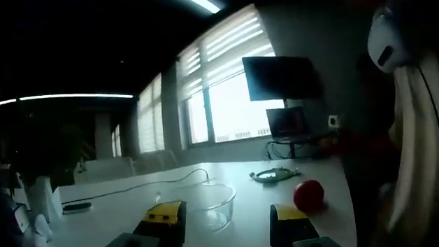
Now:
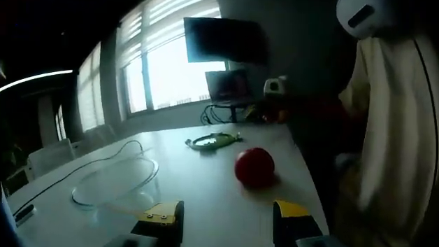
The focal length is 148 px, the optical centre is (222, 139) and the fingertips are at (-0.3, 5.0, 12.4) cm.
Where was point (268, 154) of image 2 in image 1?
[320, 185]
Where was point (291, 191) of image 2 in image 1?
[337, 218]
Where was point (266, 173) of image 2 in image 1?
[316, 201]
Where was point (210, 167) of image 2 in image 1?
[271, 197]
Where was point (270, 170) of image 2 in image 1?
[320, 198]
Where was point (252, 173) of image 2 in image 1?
[305, 201]
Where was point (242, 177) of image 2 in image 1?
[298, 204]
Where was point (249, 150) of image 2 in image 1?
[305, 181]
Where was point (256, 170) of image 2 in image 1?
[308, 198]
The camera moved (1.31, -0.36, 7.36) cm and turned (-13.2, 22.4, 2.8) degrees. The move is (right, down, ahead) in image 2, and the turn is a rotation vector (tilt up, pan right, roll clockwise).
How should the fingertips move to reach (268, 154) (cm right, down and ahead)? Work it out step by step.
Match in image 1: (320, 185)
Lens distortion: too large to triangulate
Estimated depth ≈ 23.7 cm
Right of the camera ≈ 7.6 cm
Down from the camera ≈ 2.6 cm
From the fingertips = (right, down, depth) - fingertips = (7.6, 2.6, 23.7) - (-0.3, 5.0, 12.4) = (7.9, -2.4, 11.3) cm
Between the fingers? no
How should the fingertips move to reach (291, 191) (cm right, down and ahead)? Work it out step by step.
Match in image 1: (337, 218)
Lens distortion: too large to triangulate
Estimated depth ≈ 19.9 cm
Right of the camera ≈ 10.4 cm
Down from the camera ≈ 7.9 cm
From the fingertips = (right, down, depth) - fingertips = (10.4, 7.9, 19.9) - (-0.3, 5.0, 12.4) = (10.7, 2.9, 7.5) cm
Between the fingers? no
